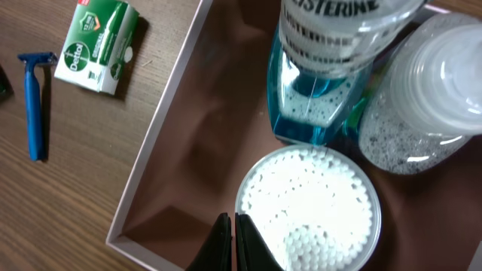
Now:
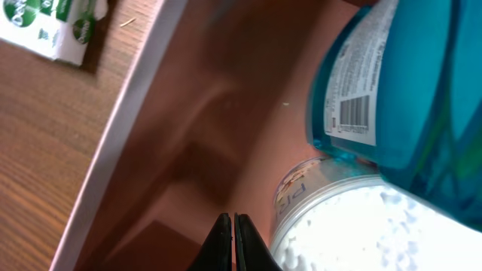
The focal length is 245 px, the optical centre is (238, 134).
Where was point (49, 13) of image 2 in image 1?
[95, 61]
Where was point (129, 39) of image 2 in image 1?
[148, 74]
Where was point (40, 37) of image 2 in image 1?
[89, 77]
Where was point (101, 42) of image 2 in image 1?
[128, 77]
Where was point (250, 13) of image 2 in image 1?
[232, 52]
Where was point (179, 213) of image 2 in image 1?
[188, 199]
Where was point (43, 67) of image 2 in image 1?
[86, 97]
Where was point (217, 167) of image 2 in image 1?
[214, 162]
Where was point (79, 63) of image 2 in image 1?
[113, 93]
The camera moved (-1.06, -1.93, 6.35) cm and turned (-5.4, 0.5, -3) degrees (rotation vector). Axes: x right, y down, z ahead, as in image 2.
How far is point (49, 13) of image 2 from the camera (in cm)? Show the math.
Match in image 1: (95, 61)
Lens distortion: small
Corrected for the turn = (95, 61) rotated by (5.4, -0.5, 3) degrees = (92, 27)
Shift in x = 92 - 49 = 43 px
Pixels from centre = 92 - 238 = -146 px
Depth = (focal length * move right - pixels from centre * move ahead) / shift = (245 * (-1.06) - (-146) * 6.35) / 43 = (-259.7 - (-927.1)) / 43 = 667.4 / 43 = 15.5 cm
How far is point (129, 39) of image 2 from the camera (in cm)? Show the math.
Match in image 1: (148, 74)
Lens distortion: small
Corrected for the turn = (148, 74) rotated by (5.4, -0.5, 3) degrees = (147, 44)
Shift in x = 147 - 129 = 18 px
Pixels from centre = 147 - 238 = -91 px
Depth = (focal length * move right - pixels from centre * move ahead) / shift = (245 * (-1.06) - (-91) * 6.35) / 18 = (-259.7 - (-577.85)) / 18 = 318.15 / 18 = 17.7 cm
